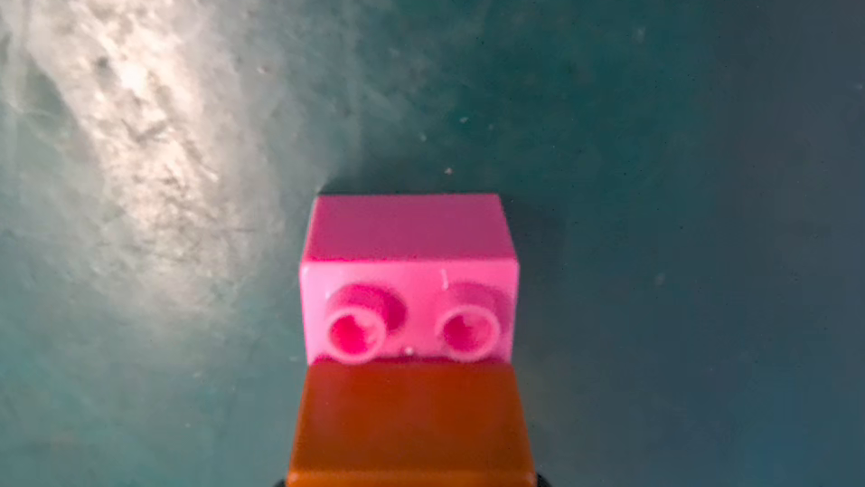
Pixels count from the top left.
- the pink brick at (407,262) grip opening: 3.0 cm.
